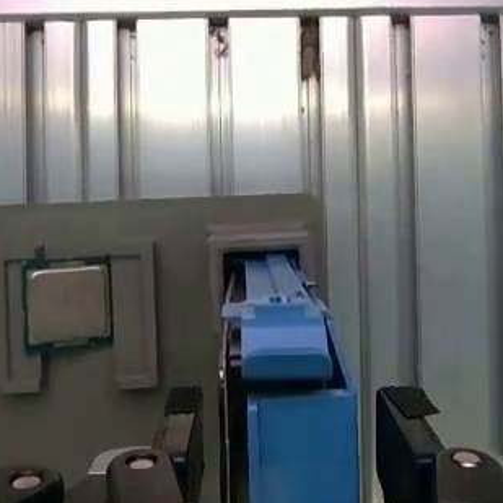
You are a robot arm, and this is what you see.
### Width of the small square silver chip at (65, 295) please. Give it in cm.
approximately 3.2 centimeters

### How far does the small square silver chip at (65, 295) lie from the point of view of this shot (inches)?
approximately 10.2 inches

